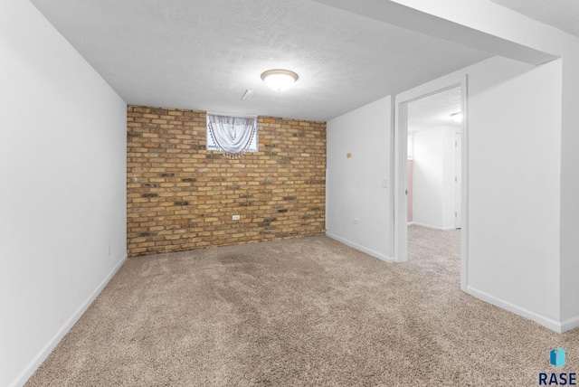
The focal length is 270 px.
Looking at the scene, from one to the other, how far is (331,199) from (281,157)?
132 cm

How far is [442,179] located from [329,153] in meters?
2.96

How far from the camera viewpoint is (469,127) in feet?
9.35

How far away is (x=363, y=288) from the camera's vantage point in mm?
2994

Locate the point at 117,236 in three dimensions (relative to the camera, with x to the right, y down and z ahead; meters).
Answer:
(-2.34, 0.58, 3.69)

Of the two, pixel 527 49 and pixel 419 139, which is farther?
pixel 419 139

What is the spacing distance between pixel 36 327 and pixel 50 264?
1.38 ft

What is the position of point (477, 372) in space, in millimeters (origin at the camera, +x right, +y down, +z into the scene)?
(1163, 1107, 1681)

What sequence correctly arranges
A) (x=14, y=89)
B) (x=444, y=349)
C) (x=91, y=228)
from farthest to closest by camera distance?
(x=91, y=228), (x=444, y=349), (x=14, y=89)

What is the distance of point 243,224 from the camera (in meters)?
4.99

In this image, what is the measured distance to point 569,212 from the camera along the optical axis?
221 centimetres

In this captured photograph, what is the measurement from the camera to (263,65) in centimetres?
278

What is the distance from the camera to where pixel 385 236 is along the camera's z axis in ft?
13.3

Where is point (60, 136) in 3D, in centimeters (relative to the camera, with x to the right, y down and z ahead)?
(-180, -44, 213)

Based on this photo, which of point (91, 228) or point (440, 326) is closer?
point (440, 326)

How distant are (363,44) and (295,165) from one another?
3105mm

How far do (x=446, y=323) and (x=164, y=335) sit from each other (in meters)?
2.28

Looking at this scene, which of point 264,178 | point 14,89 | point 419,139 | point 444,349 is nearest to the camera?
point 14,89

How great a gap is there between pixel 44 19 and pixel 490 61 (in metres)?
3.76

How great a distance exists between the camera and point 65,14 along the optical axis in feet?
6.32

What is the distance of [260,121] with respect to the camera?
5.05 meters

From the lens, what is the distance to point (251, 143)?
498 cm

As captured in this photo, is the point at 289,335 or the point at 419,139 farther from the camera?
the point at 419,139
